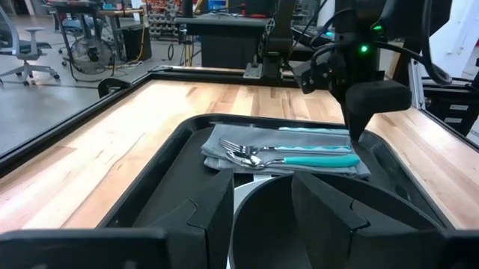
Q1. Report the depth value at the grey napkin at pixel (241, 135). (Unit: centimetres) Leave out the unit.
A1. 42.4

Q2. Is the target, the grey napkin at pixel (241, 135), left or right of where the fingers are?
A2. left

